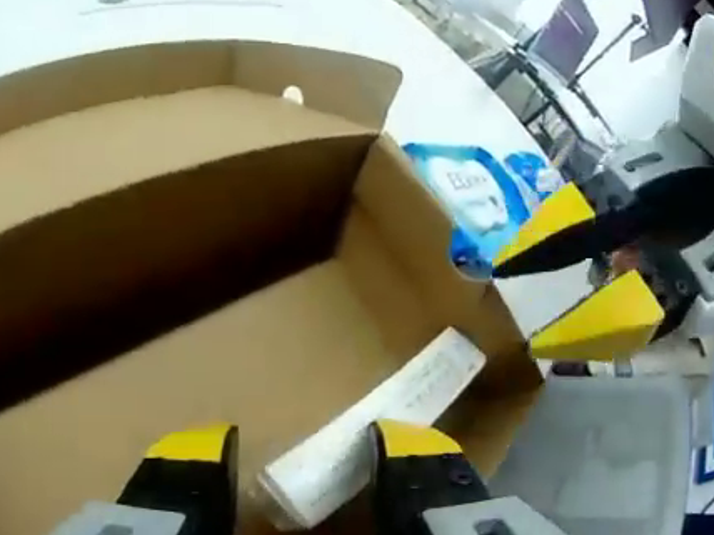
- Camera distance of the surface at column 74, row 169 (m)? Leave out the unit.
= 0.092
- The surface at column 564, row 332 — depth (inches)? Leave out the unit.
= 3.8
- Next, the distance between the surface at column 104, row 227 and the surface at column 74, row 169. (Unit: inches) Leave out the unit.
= 1.1
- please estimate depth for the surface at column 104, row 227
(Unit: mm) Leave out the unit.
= 95
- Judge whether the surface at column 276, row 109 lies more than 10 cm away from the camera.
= Yes
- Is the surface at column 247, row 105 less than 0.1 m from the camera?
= No
